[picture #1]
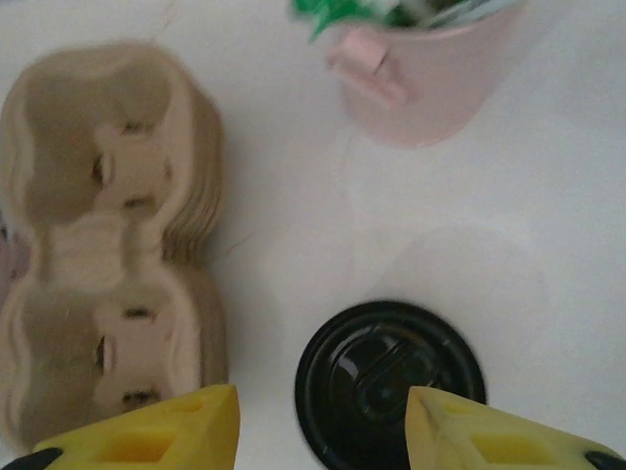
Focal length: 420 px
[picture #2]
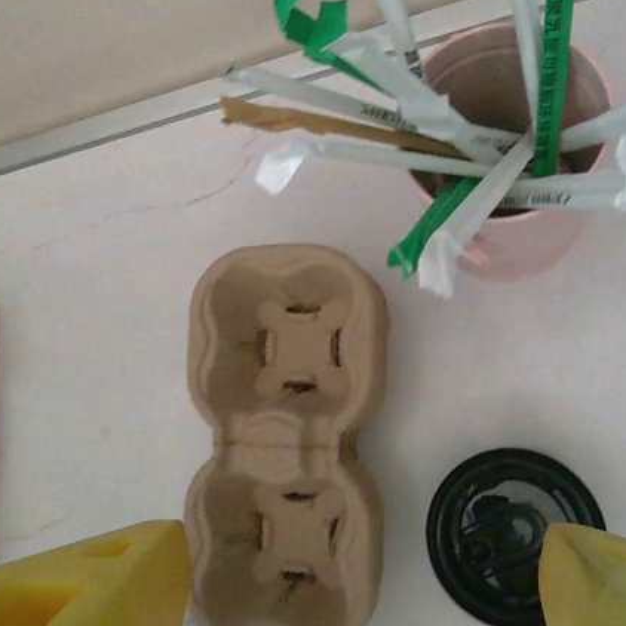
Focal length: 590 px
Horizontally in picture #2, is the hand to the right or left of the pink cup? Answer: left
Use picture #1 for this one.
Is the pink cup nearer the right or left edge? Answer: right
